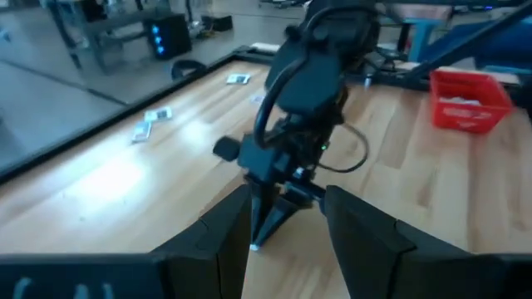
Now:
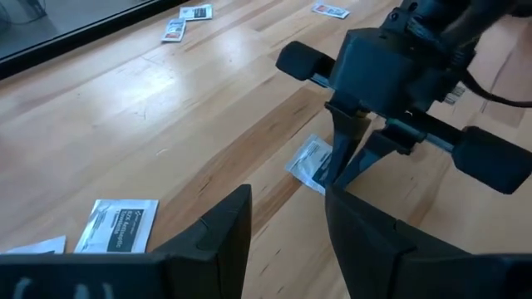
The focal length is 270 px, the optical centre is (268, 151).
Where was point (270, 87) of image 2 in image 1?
[222, 167]
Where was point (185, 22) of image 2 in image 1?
[150, 124]
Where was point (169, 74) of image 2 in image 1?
[141, 167]
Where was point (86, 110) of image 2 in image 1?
[73, 207]
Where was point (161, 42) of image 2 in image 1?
[132, 142]
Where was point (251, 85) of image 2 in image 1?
[208, 167]
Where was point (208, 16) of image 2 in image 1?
[168, 116]
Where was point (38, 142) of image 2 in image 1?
[32, 240]
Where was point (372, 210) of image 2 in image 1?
on the gripper
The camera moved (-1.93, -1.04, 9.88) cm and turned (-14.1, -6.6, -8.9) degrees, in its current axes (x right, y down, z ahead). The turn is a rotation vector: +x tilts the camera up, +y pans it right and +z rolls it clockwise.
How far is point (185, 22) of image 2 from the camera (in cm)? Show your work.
Match in image 1: (150, 124)
Lens distortion: small
Corrected for the turn = (150, 124) rotated by (14.1, 6.6, 8.9) degrees = (190, 40)
Shift in y = 40 - 22 = 18 px
Pixels from centre = 40 - 151 = -111 px
Depth = (focal length * move down - pixels from centre * move ahead) / shift = (270 * (-1.04) - (-111) * 9.88) / 18 = (-280.8 - (-1096.68)) / 18 = 815.88 / 18 = 45.3 cm
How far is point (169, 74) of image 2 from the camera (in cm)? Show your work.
Match in image 1: (141, 167)
Lens distortion: small
Corrected for the turn = (141, 167) rotated by (14.1, 6.6, 8.9) degrees = (179, 84)
Shift in x = 179 - 169 = 10 px
Pixels from centre = 179 - 268 = -89 px
Depth = (focal length * move right - pixels from centre * move ahead) / shift = (270 * (-1.93) - (-89) * 9.88) / 10 = (-521.1 - (-879.32)) / 10 = 358.22 / 10 = 35.8 cm
